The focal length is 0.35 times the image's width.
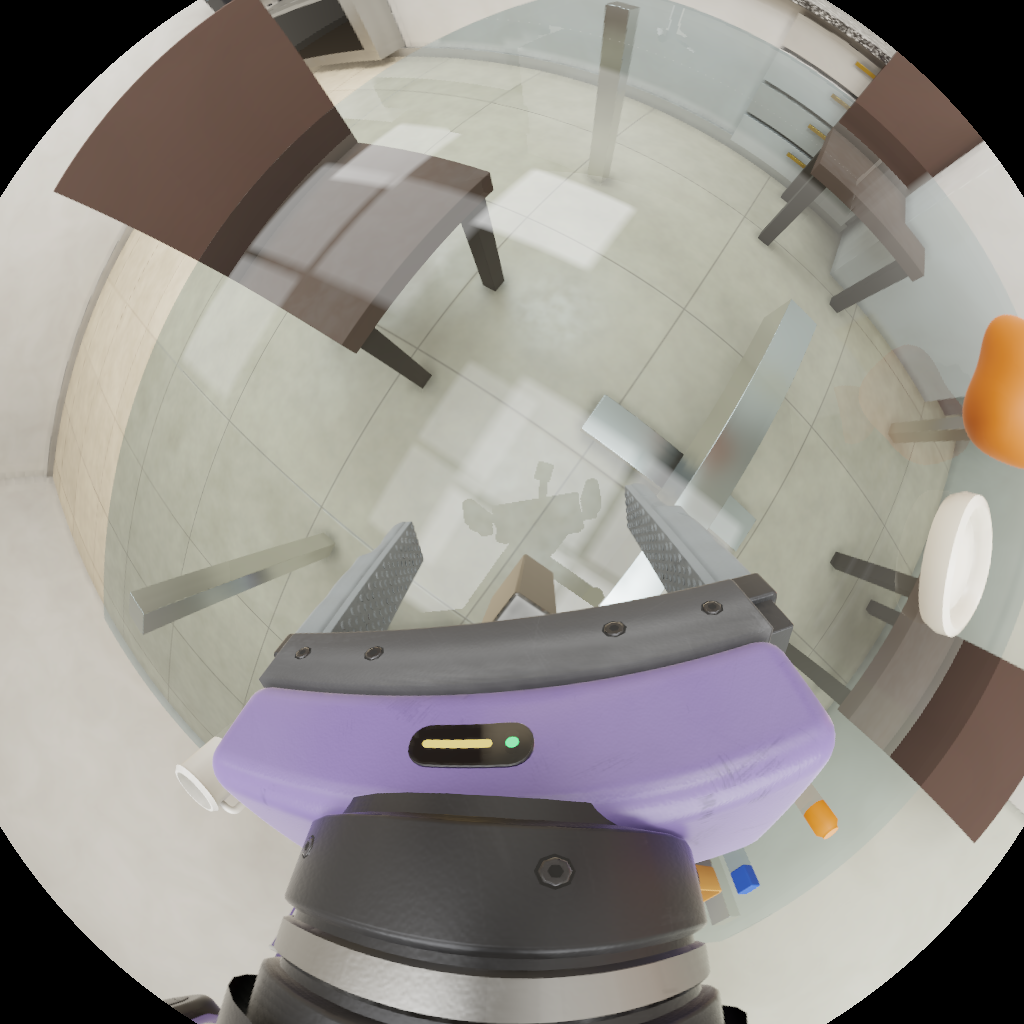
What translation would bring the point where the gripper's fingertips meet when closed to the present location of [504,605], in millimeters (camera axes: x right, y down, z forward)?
(-7, 36, -25)

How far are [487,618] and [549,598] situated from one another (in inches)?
1.36

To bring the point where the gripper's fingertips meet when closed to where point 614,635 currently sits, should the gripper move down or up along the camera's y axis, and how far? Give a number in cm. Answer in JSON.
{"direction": "down", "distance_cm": 1.7}

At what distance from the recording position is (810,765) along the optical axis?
29 millimetres

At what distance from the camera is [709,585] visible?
70 millimetres

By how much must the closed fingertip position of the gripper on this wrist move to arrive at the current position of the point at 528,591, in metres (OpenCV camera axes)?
(0.004, 0.031, -0.018)

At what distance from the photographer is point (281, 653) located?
2.87 inches

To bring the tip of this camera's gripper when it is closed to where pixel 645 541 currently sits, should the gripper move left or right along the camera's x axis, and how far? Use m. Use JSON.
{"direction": "right", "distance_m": 0.054}

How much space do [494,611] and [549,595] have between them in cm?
3.0

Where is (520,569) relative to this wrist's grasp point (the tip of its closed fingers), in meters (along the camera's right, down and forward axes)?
(0.001, 0.025, 0.013)

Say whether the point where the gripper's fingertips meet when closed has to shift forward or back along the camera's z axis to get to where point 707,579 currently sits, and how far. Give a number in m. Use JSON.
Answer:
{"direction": "back", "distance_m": 0.096}

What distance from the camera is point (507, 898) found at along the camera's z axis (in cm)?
1.9

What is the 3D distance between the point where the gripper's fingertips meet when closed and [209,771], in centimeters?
54.9

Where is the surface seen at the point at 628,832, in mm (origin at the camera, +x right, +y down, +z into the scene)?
(13, 36, 28)

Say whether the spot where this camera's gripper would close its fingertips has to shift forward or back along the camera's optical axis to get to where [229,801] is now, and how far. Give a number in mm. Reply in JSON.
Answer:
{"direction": "forward", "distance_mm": 982}

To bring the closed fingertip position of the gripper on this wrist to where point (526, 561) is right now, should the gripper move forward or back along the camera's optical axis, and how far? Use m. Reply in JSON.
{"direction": "forward", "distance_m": 0.032}

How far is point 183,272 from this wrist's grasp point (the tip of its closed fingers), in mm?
2376

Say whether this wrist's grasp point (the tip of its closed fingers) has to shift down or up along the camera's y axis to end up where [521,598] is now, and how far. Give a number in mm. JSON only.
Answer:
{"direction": "down", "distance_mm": 32}

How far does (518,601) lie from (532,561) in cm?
7.0

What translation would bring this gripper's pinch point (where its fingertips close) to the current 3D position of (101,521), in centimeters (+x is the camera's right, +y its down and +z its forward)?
(-276.3, 5.7, 110.5)
